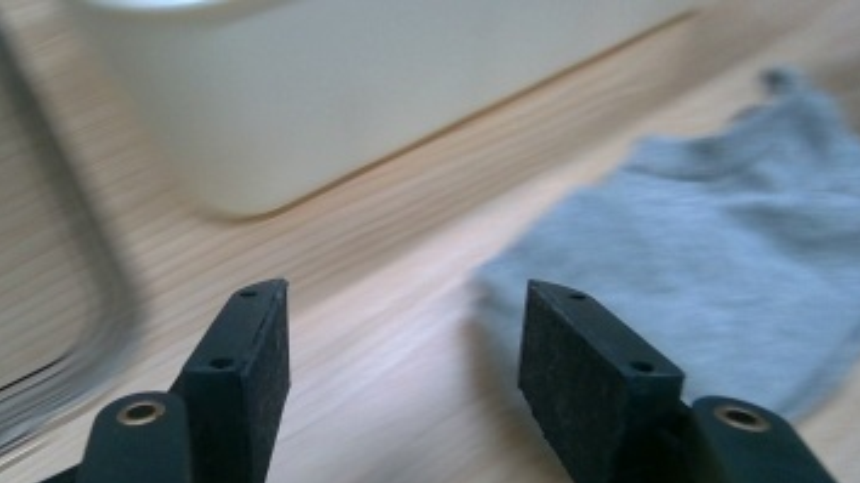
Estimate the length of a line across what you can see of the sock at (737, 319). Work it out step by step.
True size ~ 10.1 cm
Endpoints: (623, 163), (805, 411)
Apparent size = sqrt((805 - 623)**2 + (411 - 163)**2) = 308 px
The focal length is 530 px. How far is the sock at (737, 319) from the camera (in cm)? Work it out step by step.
Depth = focal length * true size / apparent size = 530 * 10.1 / 308 = 17.4 cm
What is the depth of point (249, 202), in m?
0.183
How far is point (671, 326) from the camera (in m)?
0.144
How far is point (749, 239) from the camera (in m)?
0.168
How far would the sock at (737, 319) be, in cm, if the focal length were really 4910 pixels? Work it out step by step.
Depth = focal length * true size / apparent size = 4910 * 10.1 / 308 = 161.0 cm
